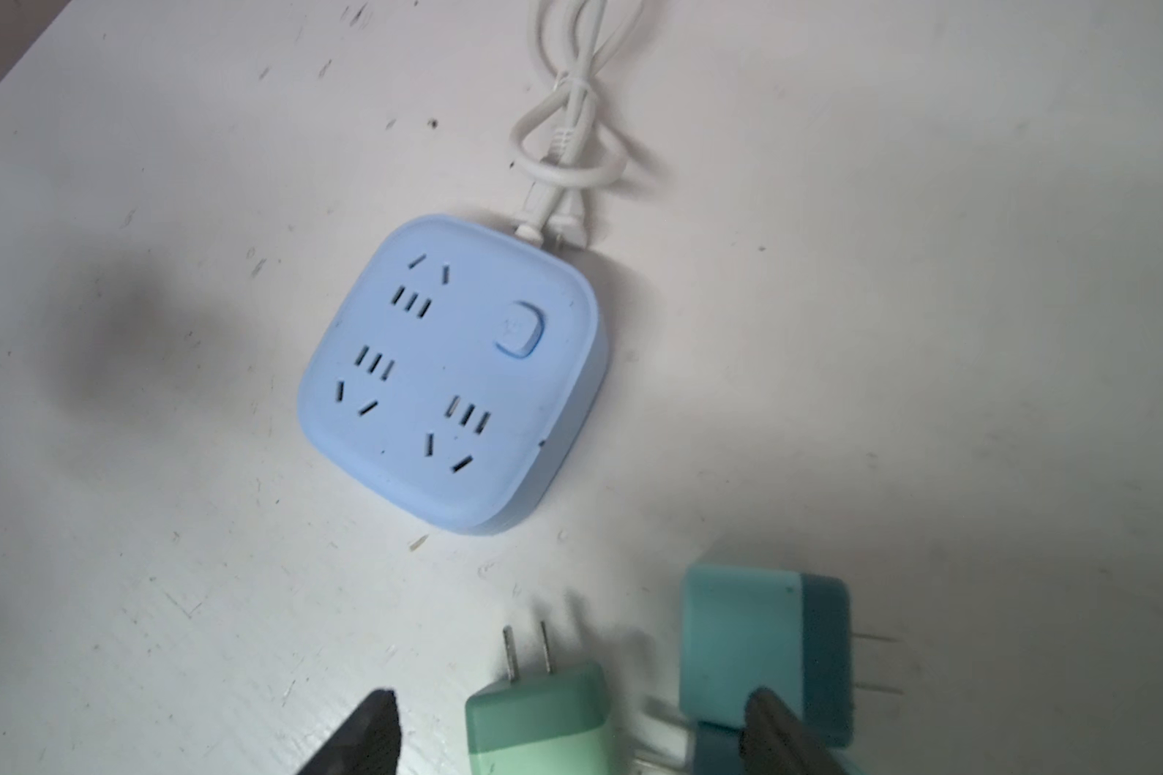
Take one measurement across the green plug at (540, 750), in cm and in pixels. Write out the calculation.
Physical size ≈ 4.3 cm
Endpoints: (470, 759), (613, 742)
Apparent size = √((613 − 470)² + (759 − 742)²) = 144 px
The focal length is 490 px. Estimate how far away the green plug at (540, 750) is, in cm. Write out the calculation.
Depth = focal length × physical size / apparent size = 490 × 4.3 / 144 = 14.6 cm
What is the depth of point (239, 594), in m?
0.199
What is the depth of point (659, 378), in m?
0.189
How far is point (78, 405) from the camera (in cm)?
24.1
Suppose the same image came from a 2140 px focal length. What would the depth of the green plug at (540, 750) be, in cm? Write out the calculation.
Depth = focal length × physical size / apparent size = 2140 × 4.3 / 144 = 63.9 cm
